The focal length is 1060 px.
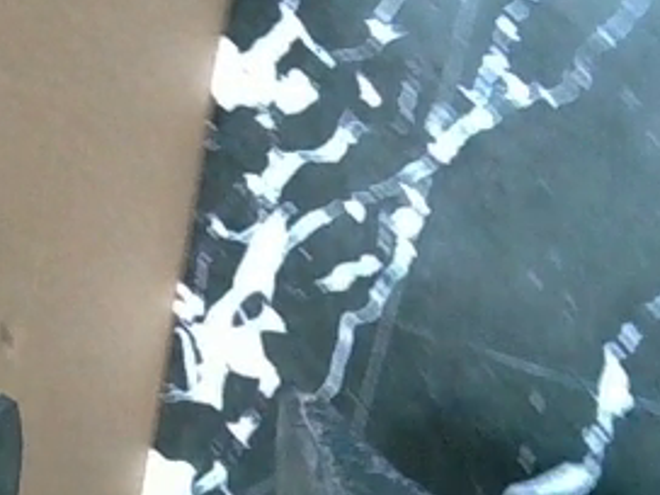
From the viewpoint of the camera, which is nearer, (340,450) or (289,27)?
(340,450)

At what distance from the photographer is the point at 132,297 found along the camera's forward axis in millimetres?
198

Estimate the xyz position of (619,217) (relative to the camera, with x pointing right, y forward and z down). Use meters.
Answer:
(0.043, 0.166, -0.004)

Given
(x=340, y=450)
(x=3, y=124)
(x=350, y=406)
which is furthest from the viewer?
(x=350, y=406)

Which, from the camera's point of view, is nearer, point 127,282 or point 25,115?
point 25,115

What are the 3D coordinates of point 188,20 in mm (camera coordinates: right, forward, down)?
(-27, 198, -43)

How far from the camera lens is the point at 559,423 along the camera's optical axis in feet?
0.553

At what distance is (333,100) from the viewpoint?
19.3cm

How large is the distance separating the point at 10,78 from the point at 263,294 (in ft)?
0.204

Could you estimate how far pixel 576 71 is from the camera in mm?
171

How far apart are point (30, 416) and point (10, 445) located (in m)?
0.041

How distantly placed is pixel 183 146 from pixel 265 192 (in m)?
0.019

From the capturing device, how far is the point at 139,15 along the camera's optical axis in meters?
0.188

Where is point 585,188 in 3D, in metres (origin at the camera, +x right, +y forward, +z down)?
(0.039, 0.169, -0.009)

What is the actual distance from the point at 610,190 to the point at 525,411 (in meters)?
0.037

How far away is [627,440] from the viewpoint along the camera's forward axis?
0.535 ft

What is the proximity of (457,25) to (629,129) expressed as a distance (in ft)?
0.113

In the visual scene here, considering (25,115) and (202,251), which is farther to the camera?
(202,251)

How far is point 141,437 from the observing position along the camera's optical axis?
0.682ft

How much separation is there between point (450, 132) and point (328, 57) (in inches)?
1.13

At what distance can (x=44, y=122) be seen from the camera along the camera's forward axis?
173mm

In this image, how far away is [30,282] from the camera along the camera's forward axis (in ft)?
0.578

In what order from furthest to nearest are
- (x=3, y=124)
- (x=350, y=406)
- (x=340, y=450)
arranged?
(x=350, y=406)
(x=3, y=124)
(x=340, y=450)
